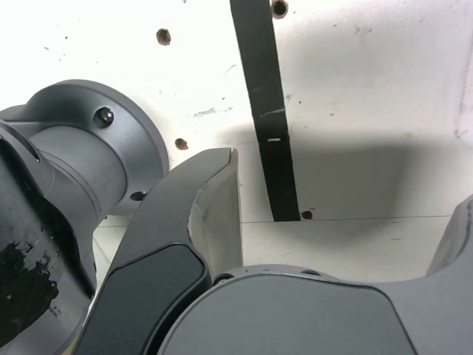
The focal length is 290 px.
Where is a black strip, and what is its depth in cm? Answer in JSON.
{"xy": [252, 14], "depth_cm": 14.6}
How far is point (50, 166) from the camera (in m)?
0.142
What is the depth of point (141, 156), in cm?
19.0
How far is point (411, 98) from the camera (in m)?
0.155
